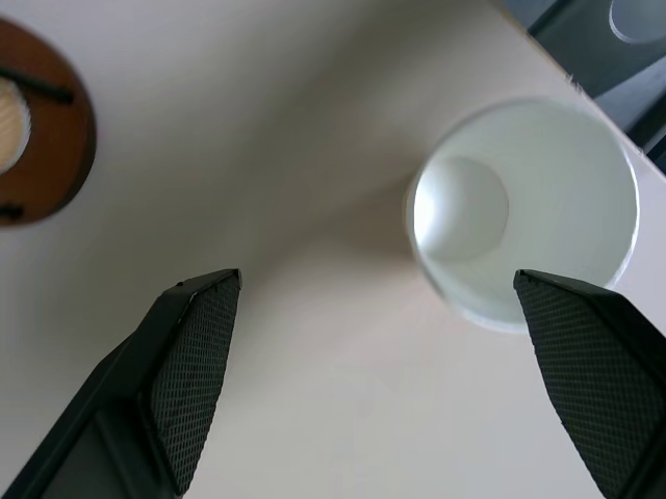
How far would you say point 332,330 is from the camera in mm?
229

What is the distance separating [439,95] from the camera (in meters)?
0.213

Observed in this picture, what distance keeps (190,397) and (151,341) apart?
0.014 m

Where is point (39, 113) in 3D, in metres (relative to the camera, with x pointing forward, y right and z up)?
(0.203, -0.147, 0.069)

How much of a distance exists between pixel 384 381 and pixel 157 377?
18.9 centimetres

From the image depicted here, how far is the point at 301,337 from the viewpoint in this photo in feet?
0.750

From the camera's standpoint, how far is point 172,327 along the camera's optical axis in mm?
68

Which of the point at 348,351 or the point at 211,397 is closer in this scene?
the point at 211,397

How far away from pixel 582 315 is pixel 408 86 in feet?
0.549

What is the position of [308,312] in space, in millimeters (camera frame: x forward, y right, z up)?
(227, -13, -34)

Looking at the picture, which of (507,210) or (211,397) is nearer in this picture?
(211,397)

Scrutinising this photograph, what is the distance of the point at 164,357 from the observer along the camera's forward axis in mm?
63

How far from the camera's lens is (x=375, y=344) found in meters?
0.230

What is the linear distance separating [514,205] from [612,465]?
169mm

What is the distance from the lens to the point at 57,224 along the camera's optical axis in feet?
0.708

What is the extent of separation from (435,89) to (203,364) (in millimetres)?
188

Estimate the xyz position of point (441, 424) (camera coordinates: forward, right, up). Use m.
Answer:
(0.236, 0.063, -0.100)

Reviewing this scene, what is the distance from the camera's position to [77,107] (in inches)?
7.98

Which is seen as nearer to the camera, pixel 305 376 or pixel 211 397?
pixel 211 397

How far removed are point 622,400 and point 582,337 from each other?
0.014m

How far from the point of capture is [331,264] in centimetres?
22.3
